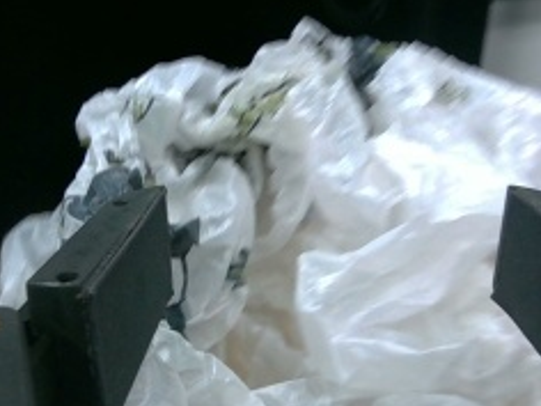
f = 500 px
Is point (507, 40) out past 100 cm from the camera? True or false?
True.
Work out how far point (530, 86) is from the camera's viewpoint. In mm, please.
I'd estimate 1585 mm.
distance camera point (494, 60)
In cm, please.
Somewhere near 168.6 cm.
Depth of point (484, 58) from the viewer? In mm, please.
Maybe 1721 mm.
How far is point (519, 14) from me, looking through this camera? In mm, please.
The depth is 1565 mm.
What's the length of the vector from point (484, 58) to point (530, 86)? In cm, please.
Looks like 21.0 cm.
